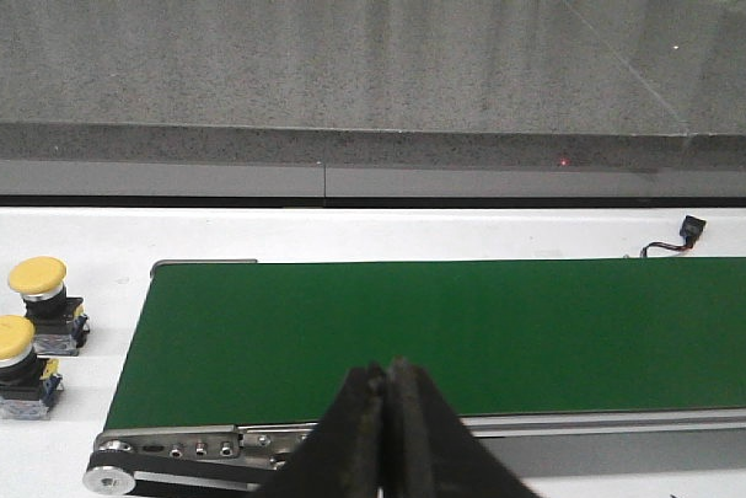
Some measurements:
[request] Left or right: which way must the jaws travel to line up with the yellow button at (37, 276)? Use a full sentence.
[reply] To center on the yellow button at (37, 276), the arm must translate left.
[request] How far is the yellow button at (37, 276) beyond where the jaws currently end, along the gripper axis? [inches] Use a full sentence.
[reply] In the pointing direction, the distance still to close between the jaws and the yellow button at (37, 276) is 12.4 inches.
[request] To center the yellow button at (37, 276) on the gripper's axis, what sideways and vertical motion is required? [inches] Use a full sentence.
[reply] The sideways and vertical offset from the gripper's axis to the yellow button at (37, 276) is 9.6 inches to the left and 3.4 inches down.
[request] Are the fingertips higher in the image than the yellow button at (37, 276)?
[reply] No.
